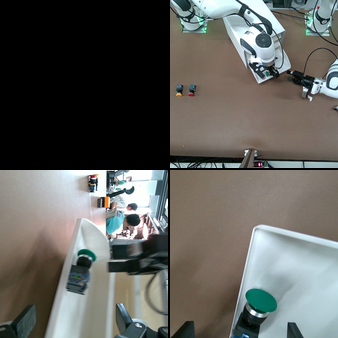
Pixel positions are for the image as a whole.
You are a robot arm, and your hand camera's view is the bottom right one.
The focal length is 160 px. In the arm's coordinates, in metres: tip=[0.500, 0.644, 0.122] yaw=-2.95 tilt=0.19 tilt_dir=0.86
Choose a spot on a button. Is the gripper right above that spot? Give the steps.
Button: pixel (253, 323)
Where the gripper would land: (246, 313)
Error right in the image: about 0.009 m
Error up in the image: about -0.014 m
Image right, in the arm's axes = (cos(yaw), sin(yaw)) = (cos(-2.95), sin(-2.95)) = (-0.982, -0.190)
Image up, in the arm's axes = (-sin(yaw), cos(yaw)) = (0.190, -0.982)
Move = error right * image right + error up * image up = 0.009 * (-0.982, -0.190) + (-0.014) * (0.190, -0.982) = (-0.011, 0.012) m
New position = tip + move = (0.500, 0.644) + (-0.011, 0.012) = (0.489, 0.656) m
Length of the move = sqrt((-0.011)^2 + 0.012^2) = 0.016 m
Lined up (within 0.02 m)? 0.016 < 0.02, so yes
